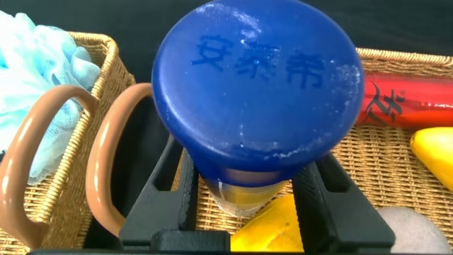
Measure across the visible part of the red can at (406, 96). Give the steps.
Real size ≈ 5.3 cm
Edges: (404, 127), (408, 76)
Size in the image = √((408 − 404)² + (127 − 76)²) = 51 px
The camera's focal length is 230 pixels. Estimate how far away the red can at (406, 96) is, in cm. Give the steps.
Distance = focal length × real size / size in the image = 230 × 5.3 / 51 = 23.9 cm
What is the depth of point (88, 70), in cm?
20.3
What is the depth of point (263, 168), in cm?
5.3
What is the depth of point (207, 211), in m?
0.227
